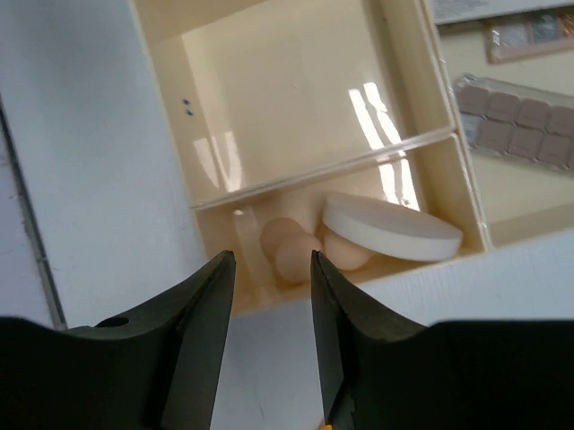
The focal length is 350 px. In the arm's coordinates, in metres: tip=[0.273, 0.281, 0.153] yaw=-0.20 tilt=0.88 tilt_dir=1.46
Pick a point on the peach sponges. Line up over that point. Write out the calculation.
Peach sponges: at (296, 258)
Where the gripper would land: (294, 241)
Gap right in the image ≈ 0.001 m
Gap up in the image ≈ -0.012 m
Image right, in the arm's axes = (cos(yaw), sin(yaw)) = (cos(-0.20), sin(-0.20)) = (0.980, -0.199)
Image up, in the arm's axes = (-sin(yaw), cos(yaw)) = (0.199, 0.980)
Move = gap right × image right + gap up × image up = 0.001 × (0.980, -0.199) + (-0.012) × (0.199, 0.980) = (-0.001, -0.012) m
Target = tip + move = (0.273, 0.281) + (-0.001, -0.012) = (0.272, 0.269) m
Distance to move = √((-0.001)² + (-0.012)²) = 0.012 m
Lined up already (within 0.02 m)? 0.012 < 0.02, so yes
